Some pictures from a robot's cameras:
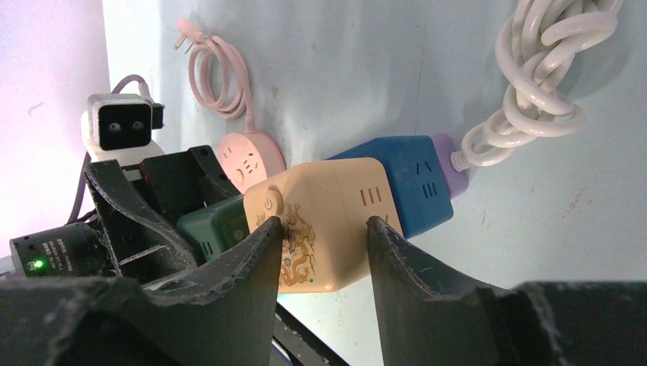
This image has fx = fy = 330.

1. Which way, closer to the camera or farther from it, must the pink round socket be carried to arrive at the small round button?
closer
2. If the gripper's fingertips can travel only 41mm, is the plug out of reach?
yes
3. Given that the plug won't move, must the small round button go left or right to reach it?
right
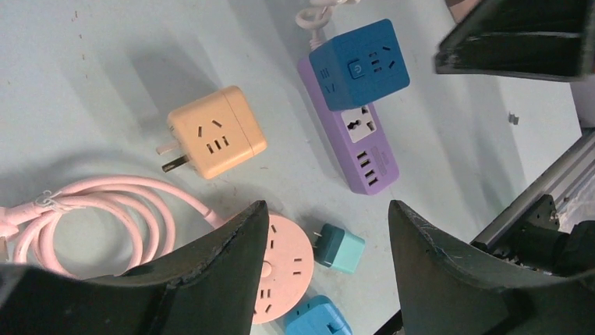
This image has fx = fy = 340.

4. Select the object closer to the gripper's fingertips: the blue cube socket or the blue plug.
the blue cube socket
